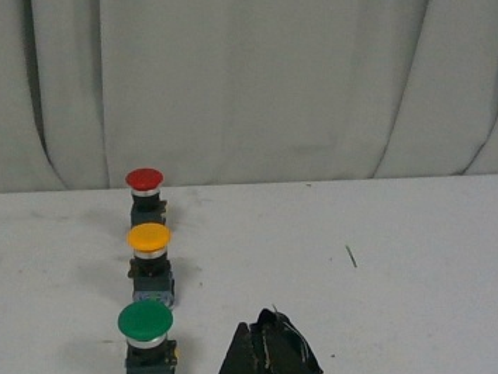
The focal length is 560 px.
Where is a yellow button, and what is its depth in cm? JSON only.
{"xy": [151, 236], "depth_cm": 47.2}
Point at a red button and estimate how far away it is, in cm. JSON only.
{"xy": [141, 179], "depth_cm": 56.9}
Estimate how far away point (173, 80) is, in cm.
60.7
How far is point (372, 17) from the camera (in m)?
0.58
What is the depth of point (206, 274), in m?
0.55
